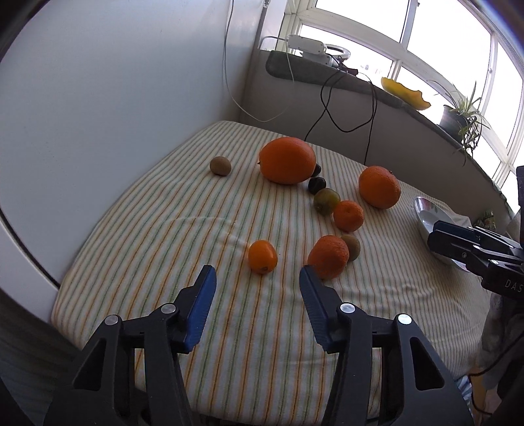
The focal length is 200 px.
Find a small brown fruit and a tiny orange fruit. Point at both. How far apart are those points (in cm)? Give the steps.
Small brown fruit: pixel (221, 166), depth ≈ 24.8 cm
Tiny orange fruit: pixel (262, 259), depth ≈ 15.5 cm
Difference across the image ≈ 11.1 cm
Depth difference = 24.8 - 15.5 = 9.3 cm
Distance = √(difference across the image² + depth difference²) = √(11.1² + 9.3²) = 14.5 cm
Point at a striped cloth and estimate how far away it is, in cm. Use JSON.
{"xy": [257, 367], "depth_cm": 10.7}
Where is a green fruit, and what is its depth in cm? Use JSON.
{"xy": [326, 199], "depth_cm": 23.2}
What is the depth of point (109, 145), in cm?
15.0
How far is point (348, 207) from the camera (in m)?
0.21
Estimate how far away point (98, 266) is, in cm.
13.1
